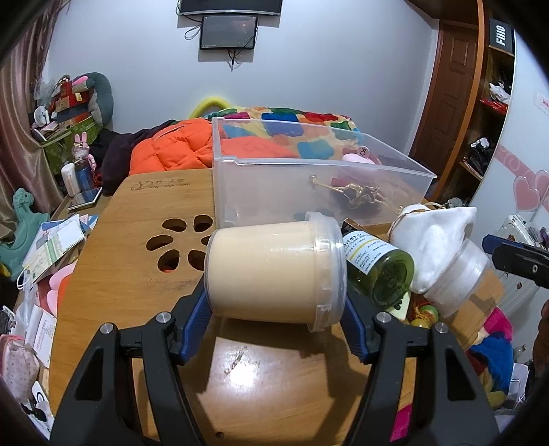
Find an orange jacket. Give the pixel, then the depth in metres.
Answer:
(171, 147), 0.352 metres

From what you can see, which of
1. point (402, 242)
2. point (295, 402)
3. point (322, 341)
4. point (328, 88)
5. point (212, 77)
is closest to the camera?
point (295, 402)

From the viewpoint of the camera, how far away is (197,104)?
1.401 m

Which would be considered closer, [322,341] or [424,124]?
[322,341]

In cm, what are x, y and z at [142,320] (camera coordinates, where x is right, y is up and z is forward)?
(-8.9, -6.7, 11.1)

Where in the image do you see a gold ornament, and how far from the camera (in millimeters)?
[360, 195], 193 millimeters

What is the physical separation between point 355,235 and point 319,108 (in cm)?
184.2

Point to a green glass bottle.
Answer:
(381,270)

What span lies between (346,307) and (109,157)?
965 millimetres

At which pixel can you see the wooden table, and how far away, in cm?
(137,240), 16.6 cm

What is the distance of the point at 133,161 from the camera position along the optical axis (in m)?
0.345

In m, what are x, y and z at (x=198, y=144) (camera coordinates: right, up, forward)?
(-0.146, 0.147, 0.368)

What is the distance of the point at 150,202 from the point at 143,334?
0.631 feet

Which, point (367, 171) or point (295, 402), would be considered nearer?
point (295, 402)

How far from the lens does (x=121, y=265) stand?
0.464ft

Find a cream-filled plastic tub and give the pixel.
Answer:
(274, 270)

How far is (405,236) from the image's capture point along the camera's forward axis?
0.156m

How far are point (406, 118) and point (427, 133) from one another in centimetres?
29.3

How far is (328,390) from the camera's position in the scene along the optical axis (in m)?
0.091

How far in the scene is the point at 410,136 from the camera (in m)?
1.958

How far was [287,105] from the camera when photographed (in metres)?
1.578

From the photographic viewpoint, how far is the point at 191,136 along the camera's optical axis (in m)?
0.371

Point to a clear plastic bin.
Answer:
(308, 178)
